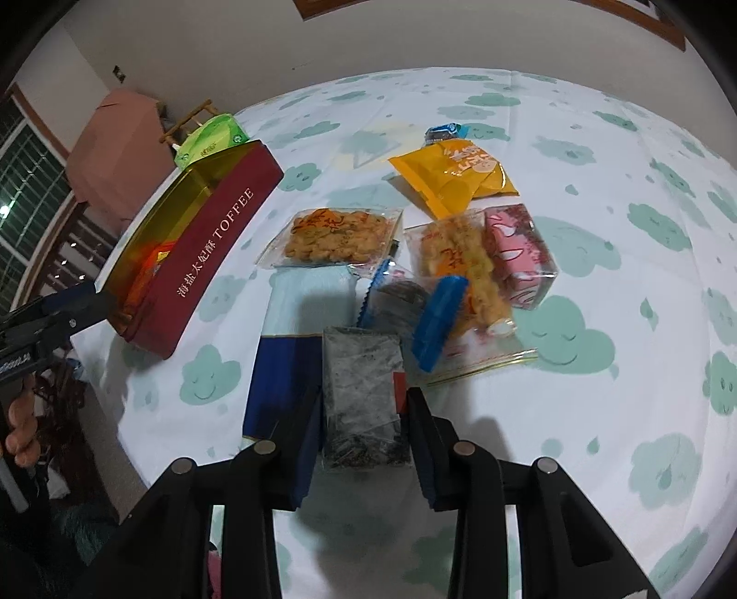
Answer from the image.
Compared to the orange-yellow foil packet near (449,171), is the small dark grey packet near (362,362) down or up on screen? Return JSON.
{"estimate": "down"}

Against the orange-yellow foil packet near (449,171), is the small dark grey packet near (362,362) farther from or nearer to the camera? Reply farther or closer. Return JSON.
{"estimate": "closer"}

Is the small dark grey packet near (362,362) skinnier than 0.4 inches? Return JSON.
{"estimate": false}

